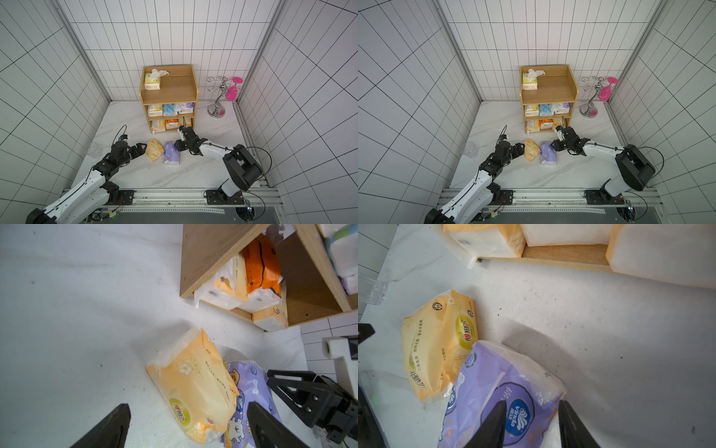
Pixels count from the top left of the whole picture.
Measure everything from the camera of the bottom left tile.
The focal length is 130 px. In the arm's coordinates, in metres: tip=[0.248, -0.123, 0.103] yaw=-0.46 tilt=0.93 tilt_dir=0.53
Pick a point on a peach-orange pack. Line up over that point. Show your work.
Peach-orange pack: at (193, 383)
Where the gripper would land: (144, 392)
Gap right in the picture ≈ 0.037 m
Gap up in the picture ≈ 0.013 m
Picture right, in the arm's axes = (cos(yaw), sin(yaw)) = (cos(-0.46), sin(-0.46)) = (0.896, -0.444)
Picture up, in the arm's axes = (-sin(yaw), cos(yaw)) = (0.444, 0.896)
Move = gap right × picture right + gap up × picture up = 0.037 × (0.896, -0.444) + 0.013 × (0.444, 0.896) = (0.039, -0.005) m
Target = tip + move = (0.248, -0.123) + (0.039, -0.005) = (0.287, -0.128) m
Distance to move = √(0.039² + (-0.005)²) = 0.039 m
Already lined up (within 0.02 m)? 0.039 ≥ 0.02, so no
